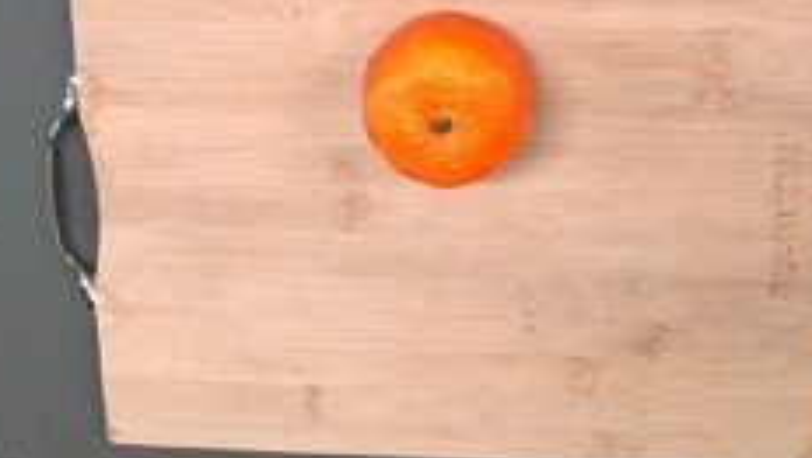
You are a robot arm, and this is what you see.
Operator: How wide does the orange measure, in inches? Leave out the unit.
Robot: 2.6
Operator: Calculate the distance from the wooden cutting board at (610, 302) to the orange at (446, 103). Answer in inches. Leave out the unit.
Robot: 5.3
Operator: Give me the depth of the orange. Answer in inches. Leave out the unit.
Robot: 20.3
